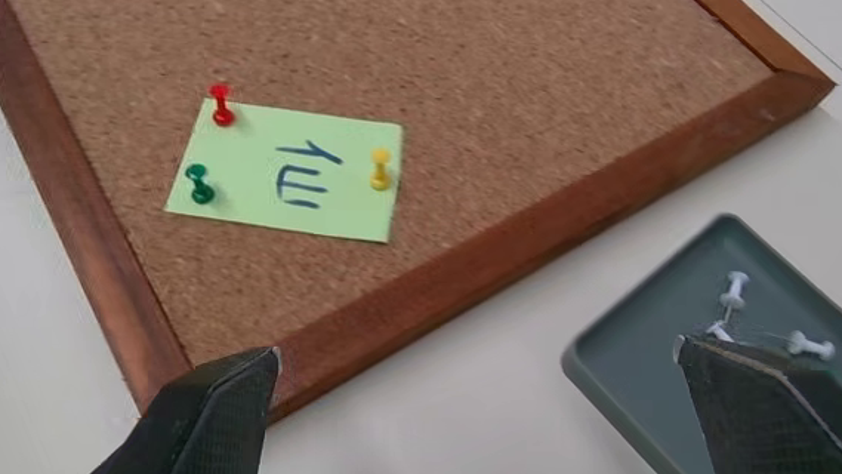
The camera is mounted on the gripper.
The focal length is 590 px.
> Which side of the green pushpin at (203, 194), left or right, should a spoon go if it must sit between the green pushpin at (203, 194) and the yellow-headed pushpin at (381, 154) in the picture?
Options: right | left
right
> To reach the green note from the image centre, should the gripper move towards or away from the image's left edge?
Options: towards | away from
towards
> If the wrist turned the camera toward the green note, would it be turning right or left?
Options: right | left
left
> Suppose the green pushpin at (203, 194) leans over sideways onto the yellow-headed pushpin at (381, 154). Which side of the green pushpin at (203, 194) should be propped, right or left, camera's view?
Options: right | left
right
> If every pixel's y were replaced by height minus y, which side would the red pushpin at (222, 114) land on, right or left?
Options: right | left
left
